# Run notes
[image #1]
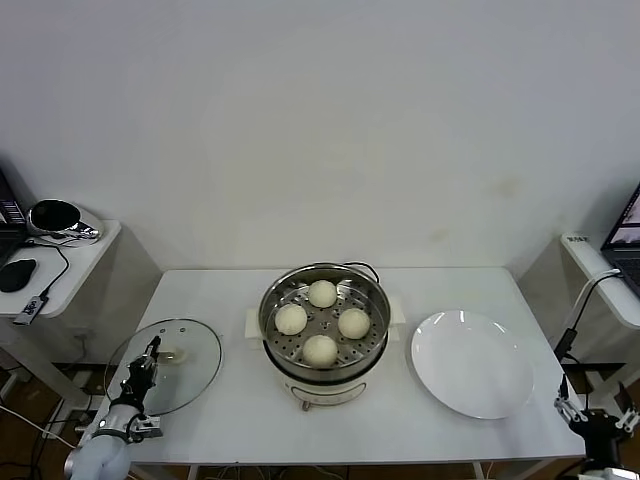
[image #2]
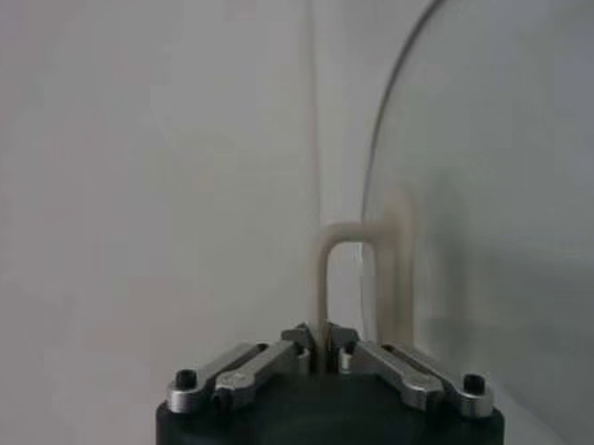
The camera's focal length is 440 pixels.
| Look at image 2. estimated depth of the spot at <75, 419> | 55.0 cm. |
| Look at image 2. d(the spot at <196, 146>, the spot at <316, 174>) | 15.3 cm. |
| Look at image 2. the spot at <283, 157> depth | 55.0 cm. |
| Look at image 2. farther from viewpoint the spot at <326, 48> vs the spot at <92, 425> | The spot at <92, 425>. |
